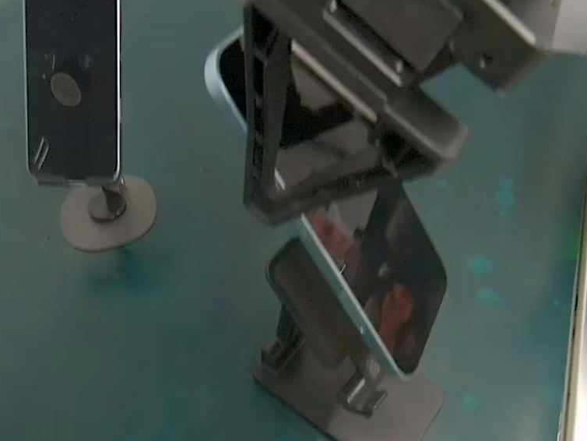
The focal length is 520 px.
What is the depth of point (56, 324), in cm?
38.9
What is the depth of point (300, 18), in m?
0.132
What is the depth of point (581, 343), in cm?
36.3
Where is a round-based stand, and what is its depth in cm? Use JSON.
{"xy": [106, 224], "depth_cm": 44.0}
